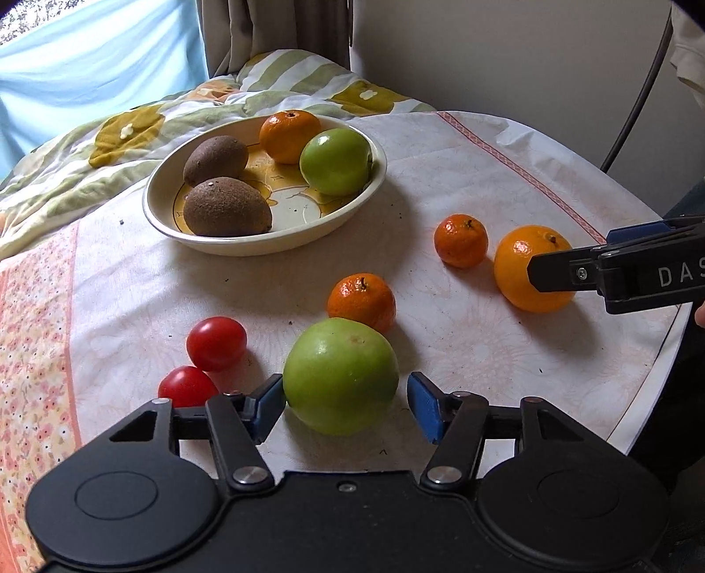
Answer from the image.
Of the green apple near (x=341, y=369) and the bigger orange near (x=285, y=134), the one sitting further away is the bigger orange.
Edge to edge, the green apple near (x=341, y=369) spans 4.5 centimetres.
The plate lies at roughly 23.8 centimetres from the camera.
